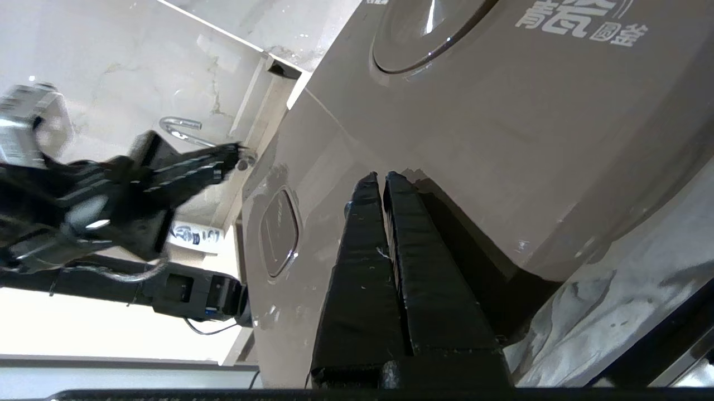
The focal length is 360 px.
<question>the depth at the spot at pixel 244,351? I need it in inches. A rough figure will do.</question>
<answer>40 inches.</answer>
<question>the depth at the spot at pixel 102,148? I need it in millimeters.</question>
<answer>1134 millimeters.</answer>
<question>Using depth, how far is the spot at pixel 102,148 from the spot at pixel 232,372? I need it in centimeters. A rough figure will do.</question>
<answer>81 centimeters.</answer>
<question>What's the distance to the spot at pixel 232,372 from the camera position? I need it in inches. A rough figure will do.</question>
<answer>41 inches.</answer>
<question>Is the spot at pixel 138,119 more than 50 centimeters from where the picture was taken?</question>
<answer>Yes.</answer>
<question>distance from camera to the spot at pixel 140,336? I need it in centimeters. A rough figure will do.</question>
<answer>96 centimeters.</answer>
